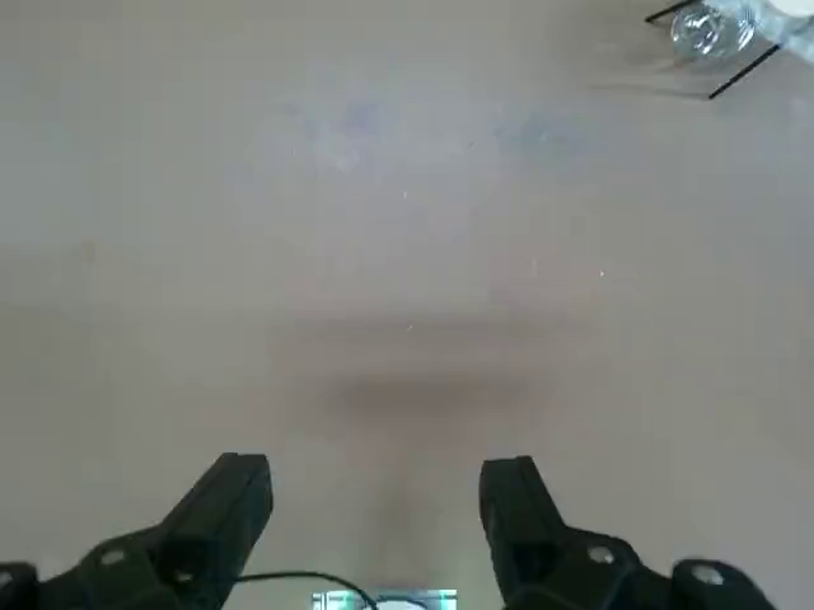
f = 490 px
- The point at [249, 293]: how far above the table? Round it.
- 0 inches
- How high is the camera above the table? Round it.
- 23 inches
